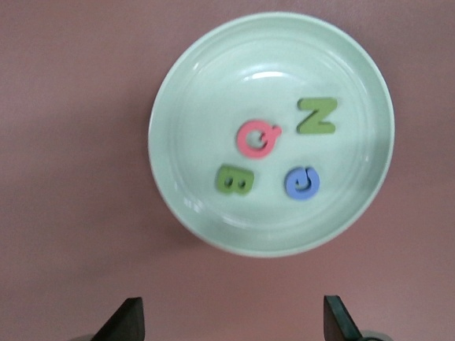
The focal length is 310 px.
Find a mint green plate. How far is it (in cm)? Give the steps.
Position in the image: (197, 102)
Edge pixels: (148, 135), (393, 135)
Apparent size = 393 - 148 = 245 px
Real size ≈ 19.5 cm
Distance from the camera = focal length · real size / apparent size = 310 · 19.5 / 245 = 24.7 cm
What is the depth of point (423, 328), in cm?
37.0
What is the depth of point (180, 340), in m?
0.344
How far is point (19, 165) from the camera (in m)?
0.256
